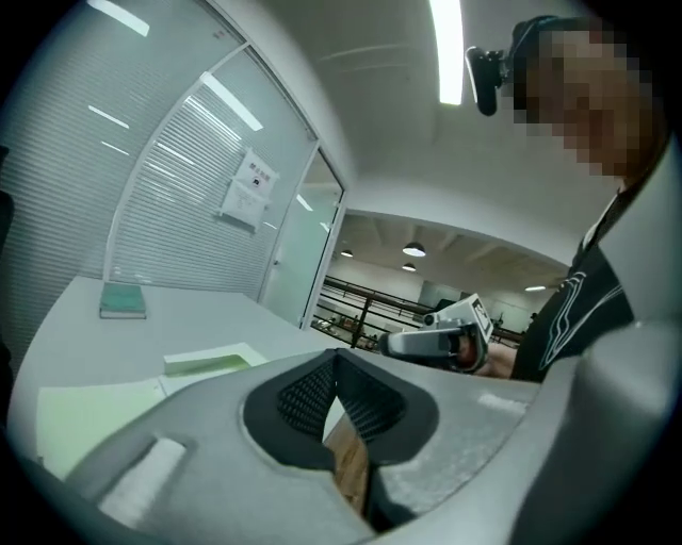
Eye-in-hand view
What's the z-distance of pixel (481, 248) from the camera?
393.9cm.
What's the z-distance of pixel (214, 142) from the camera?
65.4cm.
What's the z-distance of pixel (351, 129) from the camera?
192.9cm.
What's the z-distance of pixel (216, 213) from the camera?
83.9cm.
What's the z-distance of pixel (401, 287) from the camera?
522.9cm.
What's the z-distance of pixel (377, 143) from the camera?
247.1cm.
